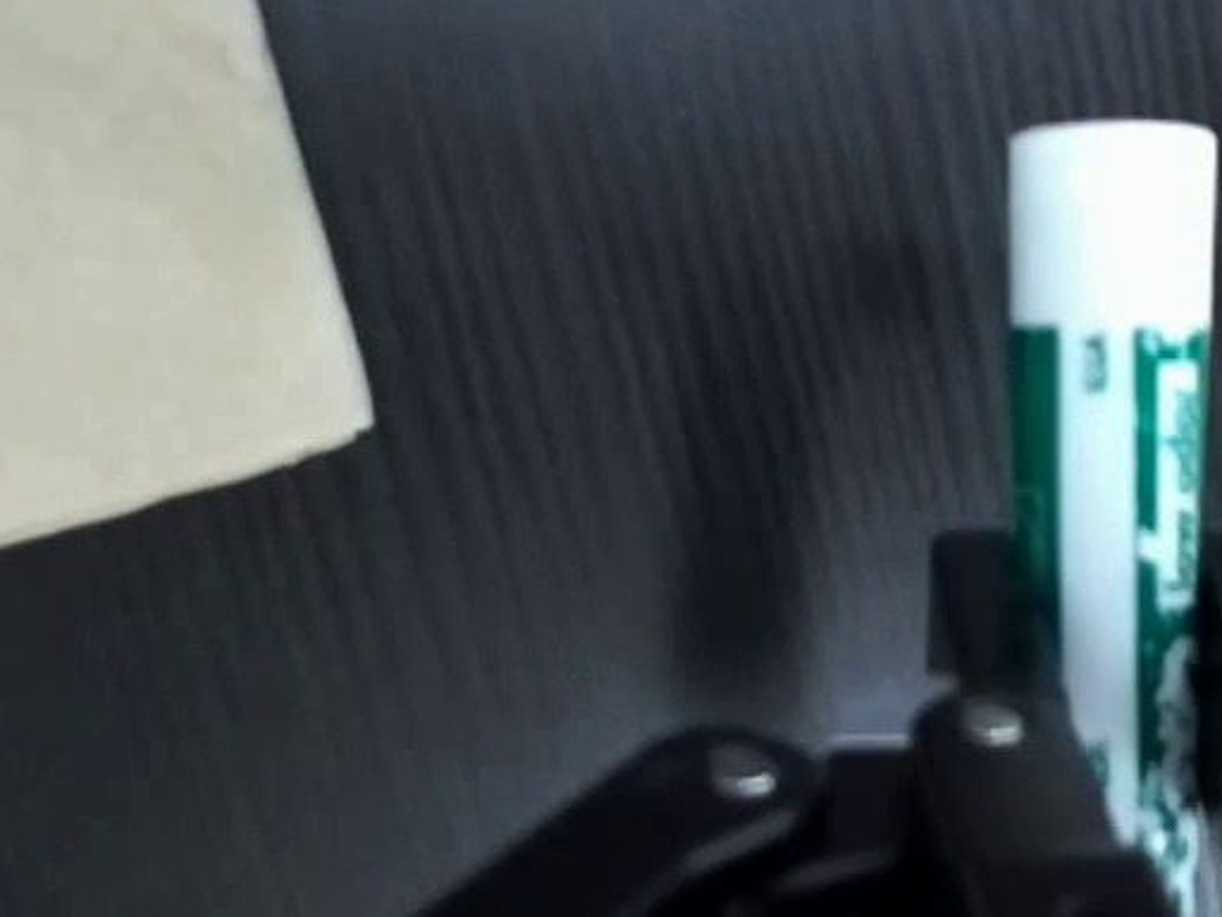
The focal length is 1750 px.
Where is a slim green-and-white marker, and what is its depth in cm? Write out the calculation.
Location: (1113, 228)
Edges: (1013, 524), (1201, 524)
Span in pixels = 1201 - 1013 = 188 px
Real span: about 1.7 cm
Depth = focal length * real span / span in pixels = 1750 * 1.7 / 188 = 15.8 cm
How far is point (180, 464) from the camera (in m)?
0.20
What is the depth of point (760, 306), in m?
0.21
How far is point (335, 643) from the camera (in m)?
0.21
